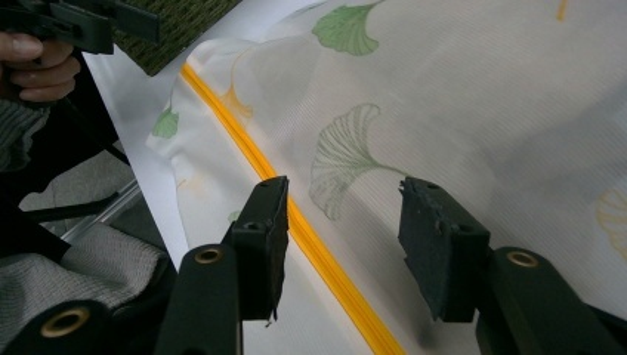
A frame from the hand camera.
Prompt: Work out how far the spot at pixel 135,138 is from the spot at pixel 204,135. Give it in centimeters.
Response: 15.3 centimeters

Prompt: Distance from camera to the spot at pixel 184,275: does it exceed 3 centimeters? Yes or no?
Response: Yes

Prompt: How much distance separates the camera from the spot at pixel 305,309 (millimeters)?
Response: 191 millimeters

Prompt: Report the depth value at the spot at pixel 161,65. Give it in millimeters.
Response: 406 millimeters

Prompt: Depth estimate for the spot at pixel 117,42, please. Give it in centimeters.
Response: 36.1 centimeters

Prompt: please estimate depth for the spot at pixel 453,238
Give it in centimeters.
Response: 6.5 centimeters

